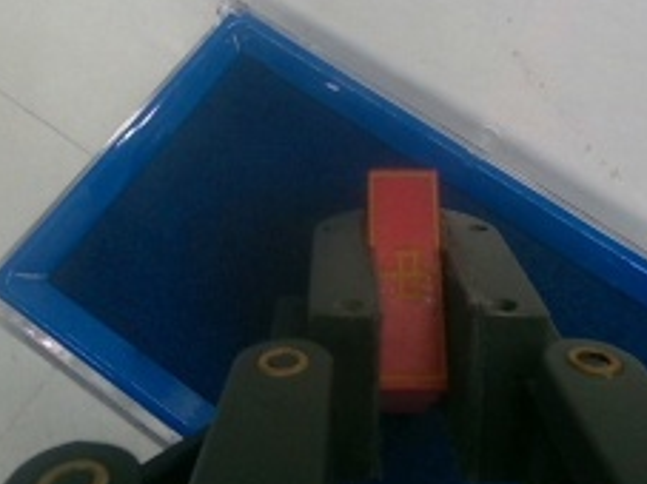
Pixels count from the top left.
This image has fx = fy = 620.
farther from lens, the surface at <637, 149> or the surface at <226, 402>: the surface at <637, 149>
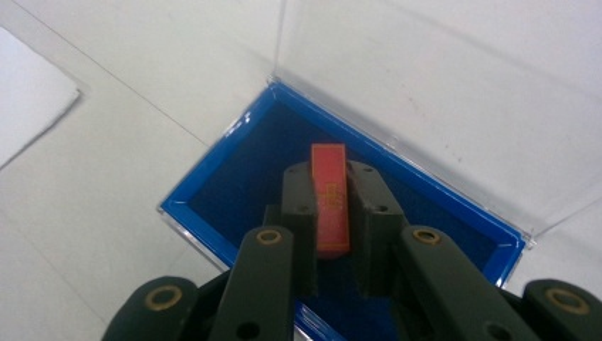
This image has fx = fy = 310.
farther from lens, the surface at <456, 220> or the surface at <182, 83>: the surface at <182, 83>
